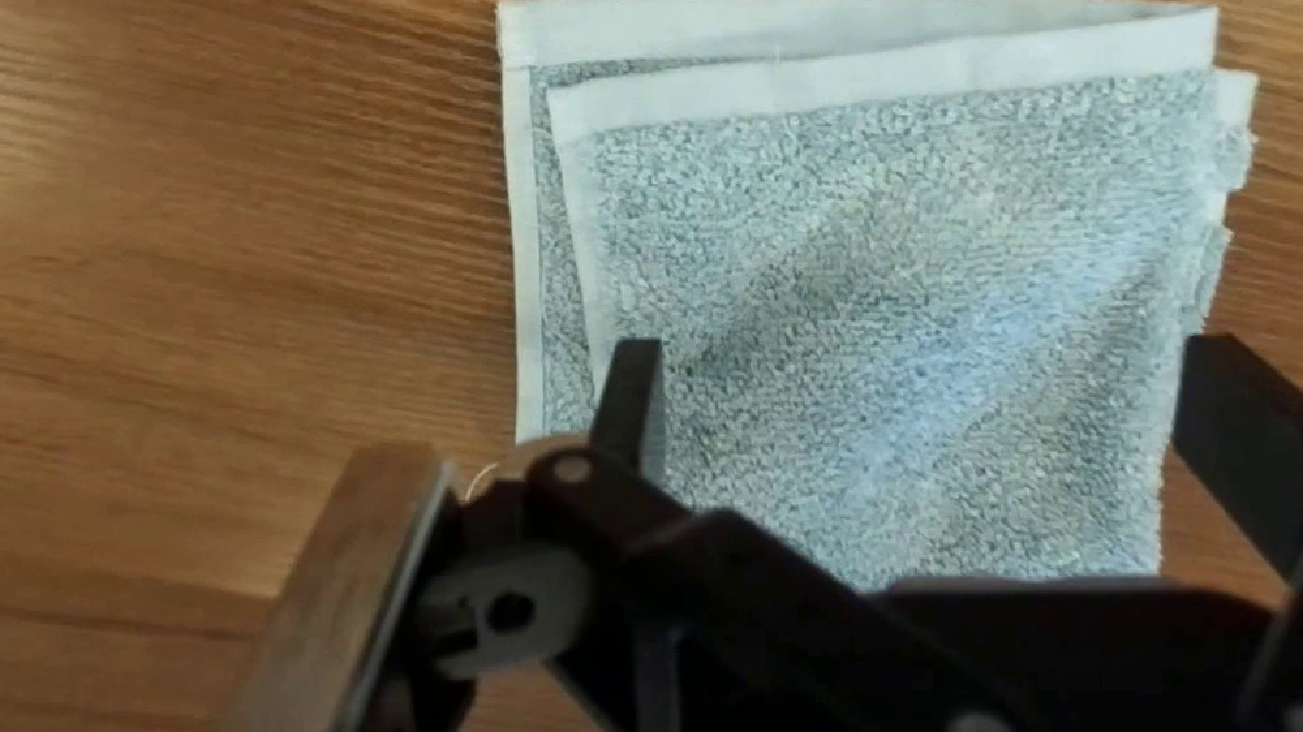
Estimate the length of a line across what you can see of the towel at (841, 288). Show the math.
True size ≈ 19.1 cm
Edge pixels: (519, 281), (1209, 298)
Size in the image = √((1209 − 519)² + (298 − 281)²) = 690 px
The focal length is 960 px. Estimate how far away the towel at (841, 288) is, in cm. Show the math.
Depth = focal length × true size ÷ size in the image = 960 × 19.1 ÷ 690 = 26.6 cm
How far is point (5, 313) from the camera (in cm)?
25.8
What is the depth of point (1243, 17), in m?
0.248
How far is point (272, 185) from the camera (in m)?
0.250
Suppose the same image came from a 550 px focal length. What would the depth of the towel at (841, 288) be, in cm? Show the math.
Depth = focal length × true size ÷ size in the image = 550 × 19.1 ÷ 690 = 15.2 cm
